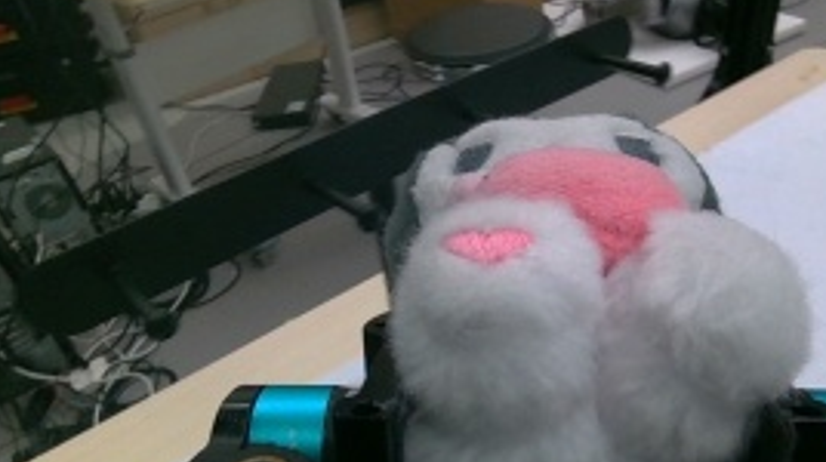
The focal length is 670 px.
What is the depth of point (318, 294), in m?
1.517
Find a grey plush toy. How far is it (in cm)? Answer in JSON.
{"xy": [593, 364], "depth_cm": 6.9}
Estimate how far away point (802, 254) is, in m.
0.463
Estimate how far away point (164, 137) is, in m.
1.637
